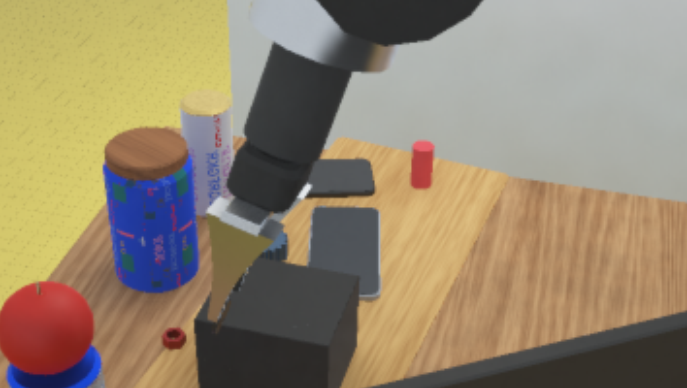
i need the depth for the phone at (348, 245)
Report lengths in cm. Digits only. 112.6
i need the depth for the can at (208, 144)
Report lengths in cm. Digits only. 112.2
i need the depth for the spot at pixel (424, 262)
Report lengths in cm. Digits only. 111.7
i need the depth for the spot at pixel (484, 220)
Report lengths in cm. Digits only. 118.3
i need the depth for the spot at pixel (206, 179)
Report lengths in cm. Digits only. 114.5
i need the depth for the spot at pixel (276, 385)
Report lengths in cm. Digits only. 92.2
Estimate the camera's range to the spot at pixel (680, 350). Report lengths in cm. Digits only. 40.3
